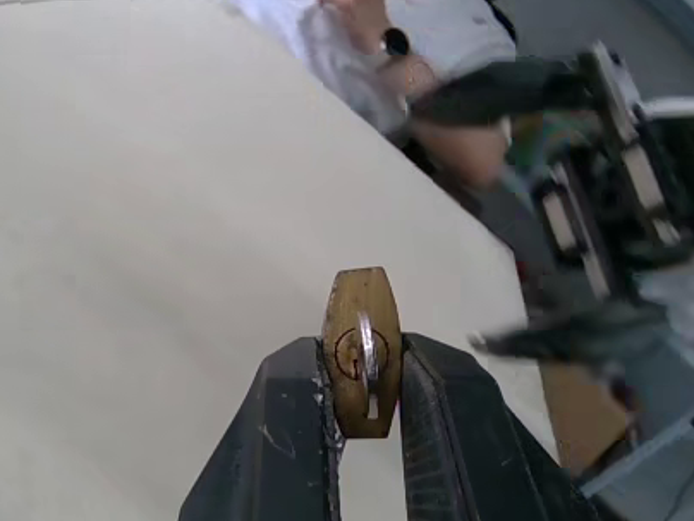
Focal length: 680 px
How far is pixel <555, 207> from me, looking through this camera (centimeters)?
26.2 cm.
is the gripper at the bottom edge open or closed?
it's closed around something, so its fingers don't meet completely.
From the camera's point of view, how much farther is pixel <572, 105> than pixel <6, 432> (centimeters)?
7.8 cm.
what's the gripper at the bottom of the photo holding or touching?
a small wooden piece with a metal loop
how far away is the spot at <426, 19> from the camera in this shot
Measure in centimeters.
99.9 cm.
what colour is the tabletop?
the tabletop is an off-white colour.
